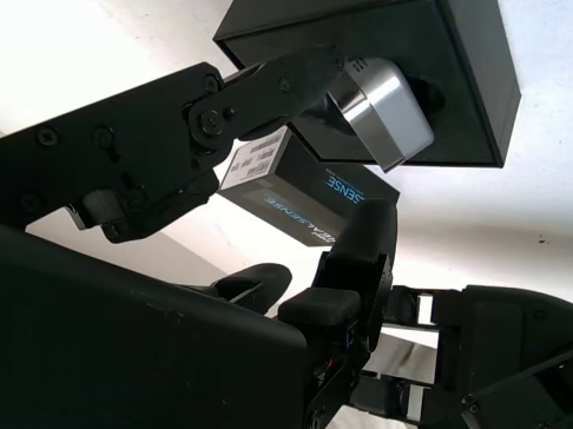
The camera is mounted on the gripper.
**Find the depth of the surface at (389, 25).**
about 136 millimeters

**Distance of the surface at (241, 166) from the lens?**
about 327 millimeters

**What depth does the camera see the surface at (33, 18) at?**
about 298 millimeters

